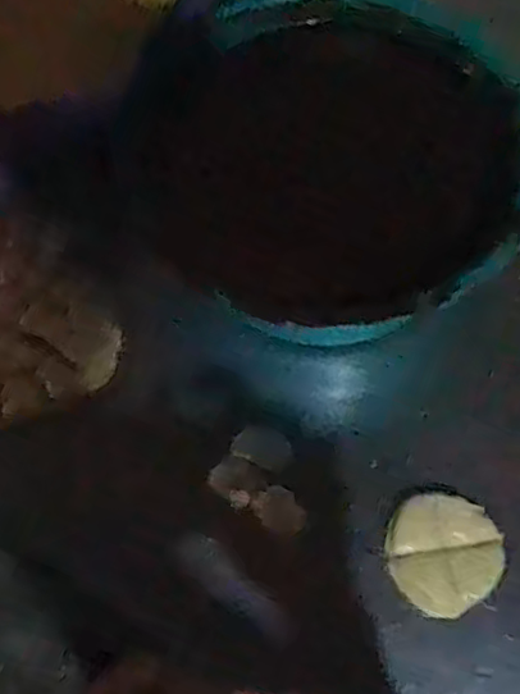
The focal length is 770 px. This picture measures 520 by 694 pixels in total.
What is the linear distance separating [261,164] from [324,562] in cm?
31.5

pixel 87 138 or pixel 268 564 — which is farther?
pixel 87 138

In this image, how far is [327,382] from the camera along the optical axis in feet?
1.920

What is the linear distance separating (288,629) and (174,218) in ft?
1.084

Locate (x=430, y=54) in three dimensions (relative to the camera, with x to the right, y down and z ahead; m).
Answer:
(0.130, -0.222, 0.582)

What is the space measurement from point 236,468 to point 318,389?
0.086 metres

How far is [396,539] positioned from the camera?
0.544m

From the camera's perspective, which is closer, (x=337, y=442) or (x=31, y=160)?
(x=337, y=442)

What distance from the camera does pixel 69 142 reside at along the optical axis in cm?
64.3

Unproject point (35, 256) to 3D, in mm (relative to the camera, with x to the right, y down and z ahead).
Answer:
(-185, -74, 641)

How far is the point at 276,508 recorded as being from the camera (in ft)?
1.809

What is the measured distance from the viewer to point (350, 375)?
58.7 cm

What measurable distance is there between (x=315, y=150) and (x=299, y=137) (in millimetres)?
17

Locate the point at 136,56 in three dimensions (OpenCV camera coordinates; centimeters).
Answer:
(-9.8, -23.1, 62.0)

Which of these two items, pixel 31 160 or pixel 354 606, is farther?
pixel 31 160

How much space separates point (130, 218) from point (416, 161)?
0.234 m

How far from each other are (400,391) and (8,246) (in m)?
0.341

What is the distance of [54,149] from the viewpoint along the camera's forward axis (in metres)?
0.645

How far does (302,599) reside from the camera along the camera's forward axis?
0.560 meters

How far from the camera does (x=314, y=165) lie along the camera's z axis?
614mm

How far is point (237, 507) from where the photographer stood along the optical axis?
56.4cm
